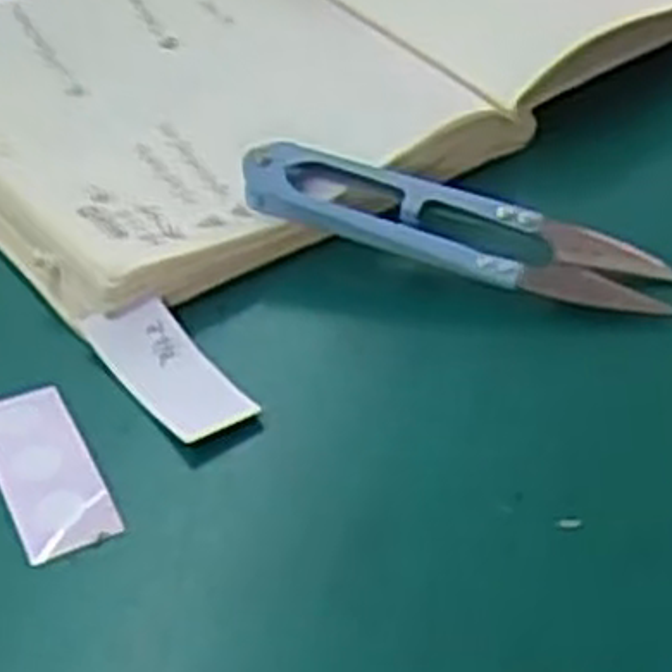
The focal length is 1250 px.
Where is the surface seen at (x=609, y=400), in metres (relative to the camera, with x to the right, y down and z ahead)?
(0.058, 0.014, 0.262)

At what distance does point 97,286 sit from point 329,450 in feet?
0.216

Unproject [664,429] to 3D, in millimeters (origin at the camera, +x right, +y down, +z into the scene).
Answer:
(68, 19, 255)

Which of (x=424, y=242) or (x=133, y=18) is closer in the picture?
(x=424, y=242)

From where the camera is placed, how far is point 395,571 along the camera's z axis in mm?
235

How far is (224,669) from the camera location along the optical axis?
8.61 inches

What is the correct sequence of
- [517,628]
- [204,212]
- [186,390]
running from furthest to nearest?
[204,212] → [186,390] → [517,628]

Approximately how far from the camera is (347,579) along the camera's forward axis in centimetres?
23.4

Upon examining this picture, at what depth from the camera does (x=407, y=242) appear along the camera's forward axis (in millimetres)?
292

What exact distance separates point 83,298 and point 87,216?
0.025 metres

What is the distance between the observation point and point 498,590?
0.757 feet

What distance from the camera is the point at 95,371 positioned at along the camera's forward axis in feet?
0.910

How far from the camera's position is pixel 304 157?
0.305 metres

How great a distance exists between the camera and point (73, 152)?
323mm

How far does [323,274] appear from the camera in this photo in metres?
0.307

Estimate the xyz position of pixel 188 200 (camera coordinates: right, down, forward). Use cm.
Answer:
(-3.5, -3.2, 30.7)

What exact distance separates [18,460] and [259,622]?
0.207ft

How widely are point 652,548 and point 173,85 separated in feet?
0.591

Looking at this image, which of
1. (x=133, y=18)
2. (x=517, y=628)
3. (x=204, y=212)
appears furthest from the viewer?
(x=133, y=18)

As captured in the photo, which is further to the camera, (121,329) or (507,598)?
(121,329)

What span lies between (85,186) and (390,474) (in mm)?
111

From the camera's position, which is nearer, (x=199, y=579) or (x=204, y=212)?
(x=199, y=579)

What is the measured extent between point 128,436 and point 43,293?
0.052 metres
